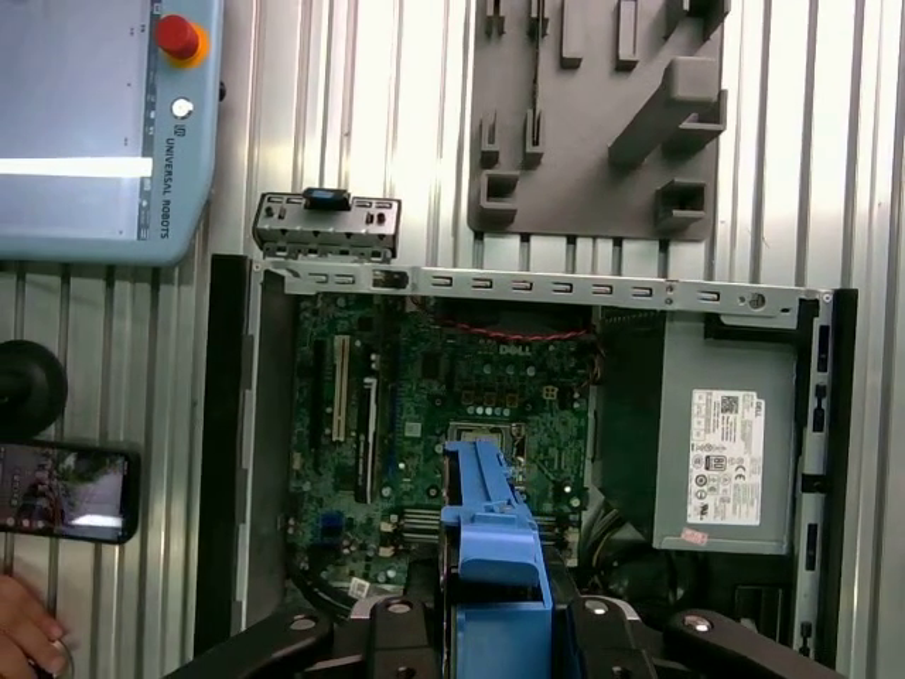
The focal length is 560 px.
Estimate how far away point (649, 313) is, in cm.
34.8
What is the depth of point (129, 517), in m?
0.471
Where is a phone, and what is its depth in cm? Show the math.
Position in the image: (71, 491)
Endpoints: (64, 537), (73, 444)
Size in pixels = sqrt((73 - 64)^2 + (537 - 444)^2) = 93 px
Actual size ≈ 8.0 cm
Depth = focal length * actual size / size in pixels = 560 * 8.0 / 93 = 48.2 cm
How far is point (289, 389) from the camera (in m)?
0.439
